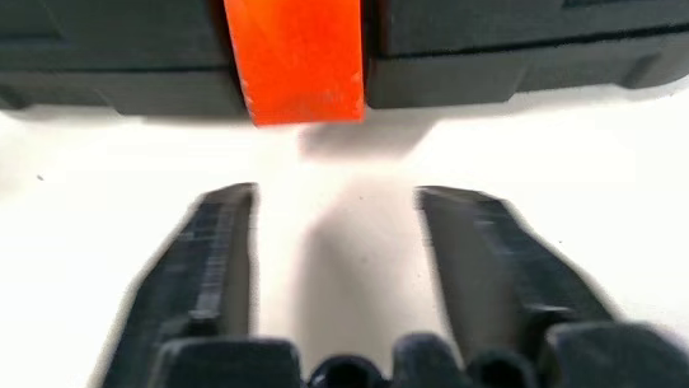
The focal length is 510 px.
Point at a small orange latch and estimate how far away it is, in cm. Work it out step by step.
Location: (298, 28)
Edges: (233, 43), (360, 37)
Apparent size = √((360 - 233)² + (43 - 37)²) = 127 px
True size ≈ 2.5 cm
Distance = focal length × true size / apparent size = 510 × 2.5 / 127 = 10.0 cm
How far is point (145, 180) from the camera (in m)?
0.146
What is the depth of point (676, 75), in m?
0.128
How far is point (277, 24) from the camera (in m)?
0.096
